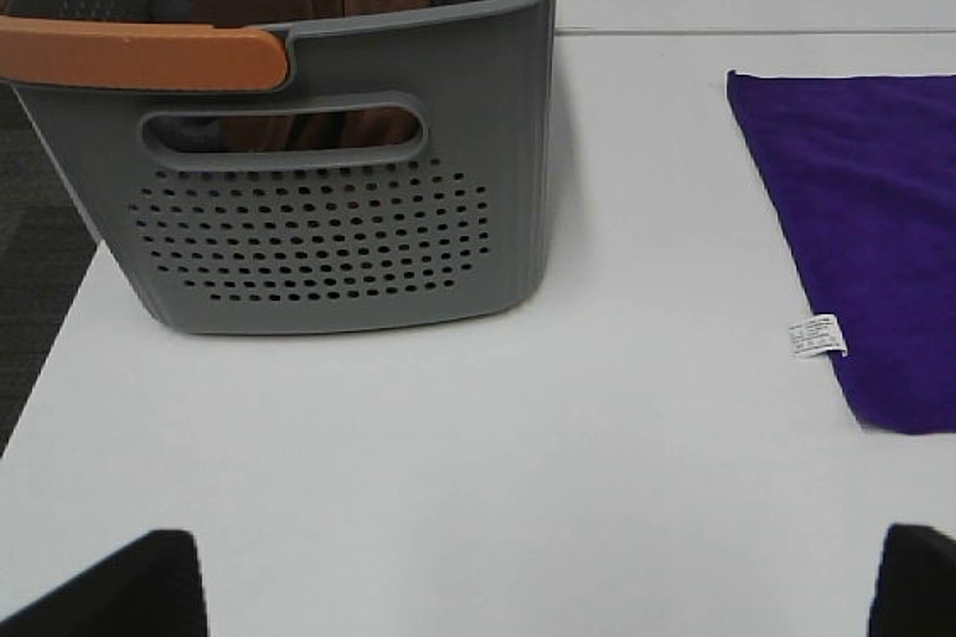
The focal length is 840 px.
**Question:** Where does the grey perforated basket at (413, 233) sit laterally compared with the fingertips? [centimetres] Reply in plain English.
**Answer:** Measured left/right from the fingertips, the grey perforated basket at (413, 233) sits 5.8 cm left.

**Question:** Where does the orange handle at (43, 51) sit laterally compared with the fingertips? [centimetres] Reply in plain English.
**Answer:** Measured left/right from the fingertips, the orange handle at (43, 51) sits 18.4 cm left.

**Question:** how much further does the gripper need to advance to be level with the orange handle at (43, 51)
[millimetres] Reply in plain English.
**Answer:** The approach-axis offset between the TCP and the orange handle at (43, 51) is 242 mm.

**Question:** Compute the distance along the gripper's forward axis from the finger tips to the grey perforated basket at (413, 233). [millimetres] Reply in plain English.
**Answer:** For the fingertips to be even with the grey perforated basket at (413, 233), the arm must advance 310 mm.

